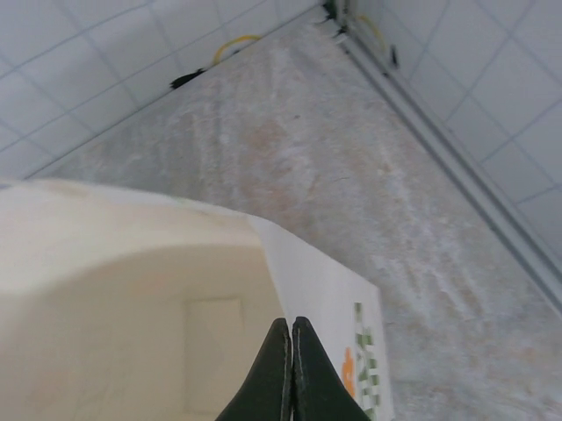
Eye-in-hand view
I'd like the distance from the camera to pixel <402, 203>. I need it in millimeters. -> around 386 millimeters
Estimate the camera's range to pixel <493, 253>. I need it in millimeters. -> around 364 millimeters
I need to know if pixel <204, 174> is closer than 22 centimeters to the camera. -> no
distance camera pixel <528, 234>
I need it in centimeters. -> around 38.1 centimeters
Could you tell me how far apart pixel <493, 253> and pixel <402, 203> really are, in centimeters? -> around 10.7 centimeters
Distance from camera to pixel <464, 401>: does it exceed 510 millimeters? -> no
